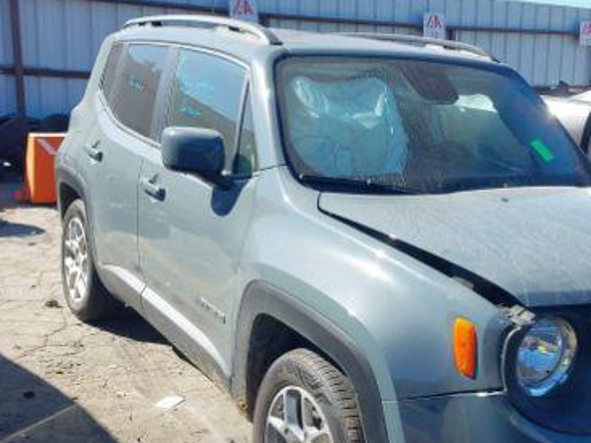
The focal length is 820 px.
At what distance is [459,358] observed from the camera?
2.27 metres

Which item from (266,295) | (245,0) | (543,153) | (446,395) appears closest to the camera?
(446,395)

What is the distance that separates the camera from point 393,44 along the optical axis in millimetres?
4195

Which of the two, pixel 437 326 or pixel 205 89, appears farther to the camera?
pixel 205 89

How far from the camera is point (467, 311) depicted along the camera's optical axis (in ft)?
7.48

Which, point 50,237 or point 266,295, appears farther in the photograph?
point 50,237

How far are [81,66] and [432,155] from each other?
11.6 metres

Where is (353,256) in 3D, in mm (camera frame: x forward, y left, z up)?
(2650, -188, -115)

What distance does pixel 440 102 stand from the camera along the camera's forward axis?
12.3 feet

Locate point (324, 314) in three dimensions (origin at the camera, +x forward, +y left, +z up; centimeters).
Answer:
(266, -10, -30)

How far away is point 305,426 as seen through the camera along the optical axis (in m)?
2.89

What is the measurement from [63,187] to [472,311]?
402cm

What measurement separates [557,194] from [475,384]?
1.32 m

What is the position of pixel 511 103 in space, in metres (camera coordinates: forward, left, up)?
(4.01, -1.07, 0.59)

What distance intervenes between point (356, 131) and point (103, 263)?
2137 millimetres

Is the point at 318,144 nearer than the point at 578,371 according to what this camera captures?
No

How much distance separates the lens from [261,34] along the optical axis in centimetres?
381

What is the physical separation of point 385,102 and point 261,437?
1.52 meters

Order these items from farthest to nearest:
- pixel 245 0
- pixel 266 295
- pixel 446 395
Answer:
pixel 245 0 > pixel 266 295 > pixel 446 395

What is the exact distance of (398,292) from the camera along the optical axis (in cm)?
244

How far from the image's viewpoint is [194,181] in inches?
147

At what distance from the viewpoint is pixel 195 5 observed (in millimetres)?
14799

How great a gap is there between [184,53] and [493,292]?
2516mm
